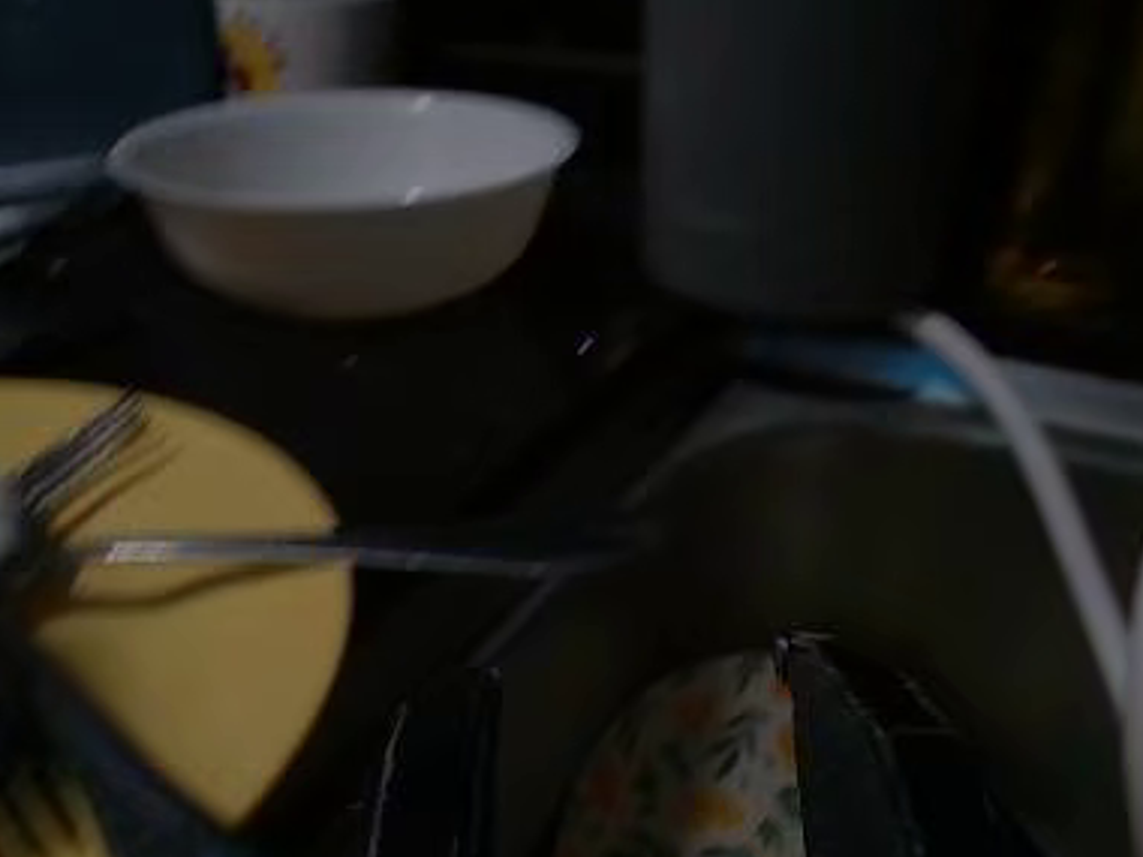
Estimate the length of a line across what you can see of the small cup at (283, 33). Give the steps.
Real span ≈ 7.6 cm
Opposite edges: (218, 33), (395, 33)
Apparent span = 395 - 218 = 177 px
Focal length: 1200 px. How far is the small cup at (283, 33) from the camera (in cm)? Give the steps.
Distance from the camera = focal length × real span / apparent span = 1200 × 7.6 / 177 = 51.5 cm
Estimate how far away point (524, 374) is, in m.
0.36
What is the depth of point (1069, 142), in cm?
38.6
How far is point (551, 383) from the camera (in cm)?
35.7
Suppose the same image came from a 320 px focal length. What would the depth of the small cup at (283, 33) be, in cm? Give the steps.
Distance from the camera = focal length × real span / apparent span = 320 × 7.6 / 177 = 13.7 cm
